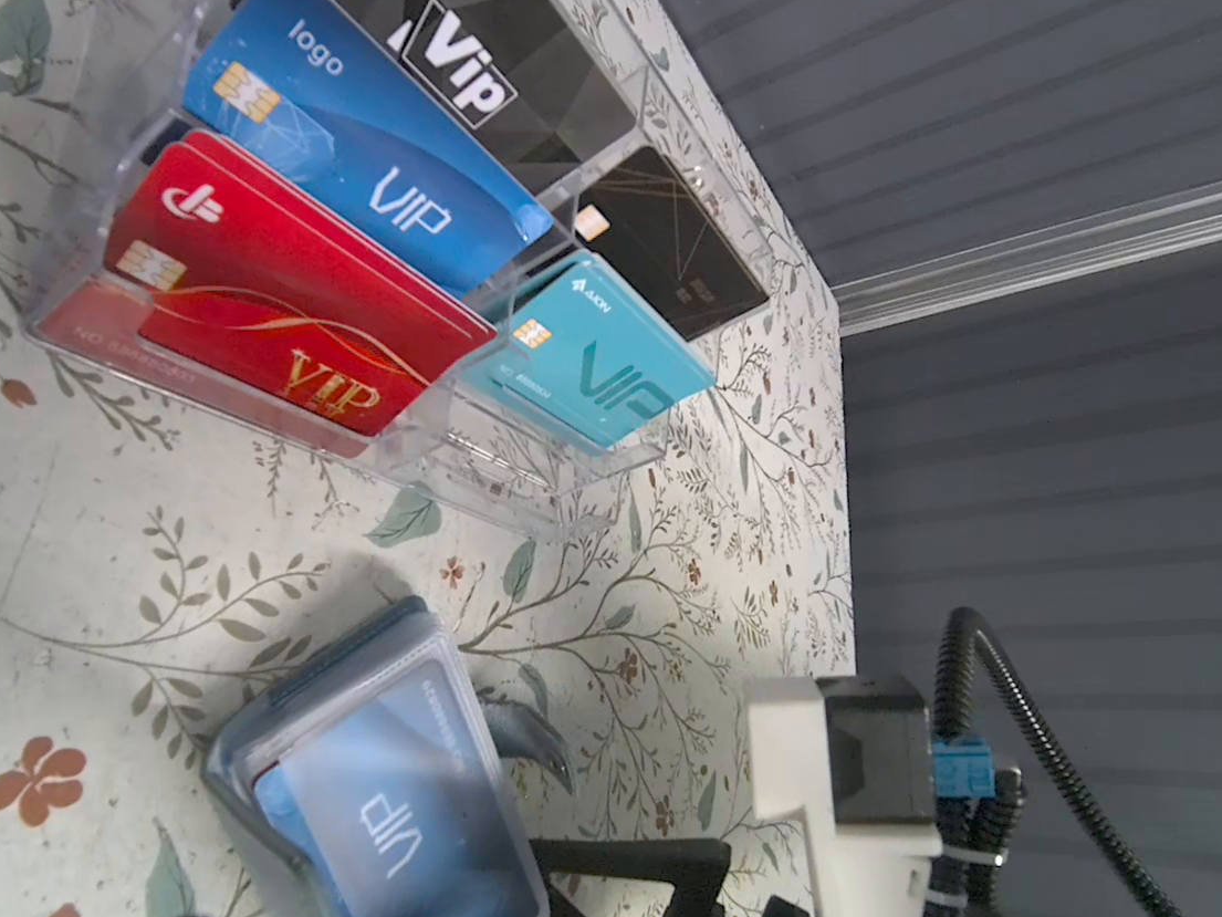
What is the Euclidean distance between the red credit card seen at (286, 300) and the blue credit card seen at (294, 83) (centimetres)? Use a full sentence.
A straight line from the red credit card seen at (286, 300) to the blue credit card seen at (294, 83) would be 4.3cm long.
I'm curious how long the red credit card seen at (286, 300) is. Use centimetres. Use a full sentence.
End to end, the red credit card seen at (286, 300) spans about 8.3cm.
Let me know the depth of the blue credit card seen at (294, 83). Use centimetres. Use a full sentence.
The range from the camera to the blue credit card seen at (294, 83) is 15.6cm.
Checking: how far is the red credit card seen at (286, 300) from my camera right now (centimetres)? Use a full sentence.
In this image, the depth of the red credit card seen at (286, 300) is roughly 17.8cm.
